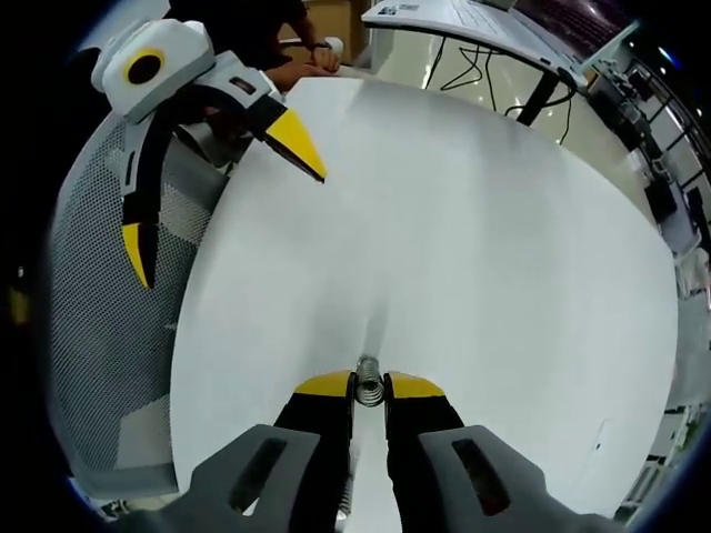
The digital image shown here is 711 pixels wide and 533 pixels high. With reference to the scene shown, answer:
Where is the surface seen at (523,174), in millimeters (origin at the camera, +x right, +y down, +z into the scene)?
(206, -126, 236)

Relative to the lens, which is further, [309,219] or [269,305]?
[309,219]

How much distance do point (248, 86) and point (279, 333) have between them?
193 millimetres

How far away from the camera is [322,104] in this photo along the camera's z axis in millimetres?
260

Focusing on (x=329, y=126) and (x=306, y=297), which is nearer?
(x=306, y=297)

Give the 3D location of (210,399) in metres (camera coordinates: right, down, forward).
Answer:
(-0.149, 0.124, 0.167)

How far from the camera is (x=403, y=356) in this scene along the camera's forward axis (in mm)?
183

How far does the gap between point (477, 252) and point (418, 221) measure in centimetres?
6.4

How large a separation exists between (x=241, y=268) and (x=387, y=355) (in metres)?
0.15

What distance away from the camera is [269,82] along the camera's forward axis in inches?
4.19

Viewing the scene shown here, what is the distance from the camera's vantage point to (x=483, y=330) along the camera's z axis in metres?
0.19

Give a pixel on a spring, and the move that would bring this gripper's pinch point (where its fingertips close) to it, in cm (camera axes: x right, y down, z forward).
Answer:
(370, 383), offset (-0.1, -0.4, -1.3)

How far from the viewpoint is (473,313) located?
19.2 centimetres

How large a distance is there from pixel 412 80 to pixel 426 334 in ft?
5.51

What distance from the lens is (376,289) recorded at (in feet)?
0.65

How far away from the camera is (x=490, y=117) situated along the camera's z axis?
0.866 ft

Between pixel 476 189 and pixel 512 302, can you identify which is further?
pixel 476 189

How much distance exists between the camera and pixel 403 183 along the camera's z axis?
225 millimetres
